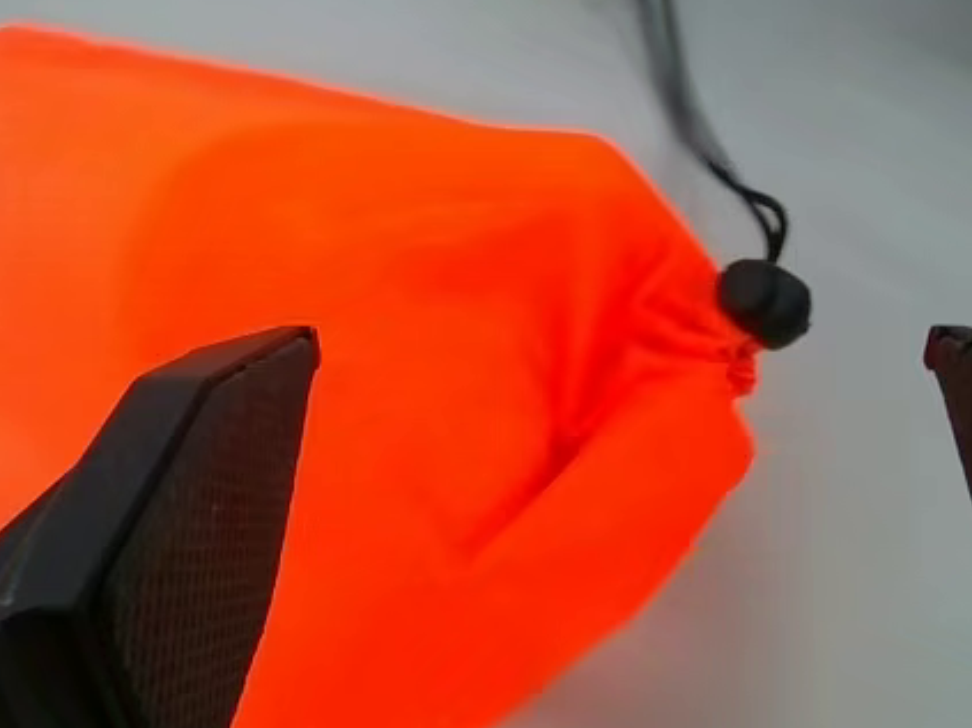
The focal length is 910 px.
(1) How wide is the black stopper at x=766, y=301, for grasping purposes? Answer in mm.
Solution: 17 mm
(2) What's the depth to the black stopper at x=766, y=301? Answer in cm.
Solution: 15.1 cm
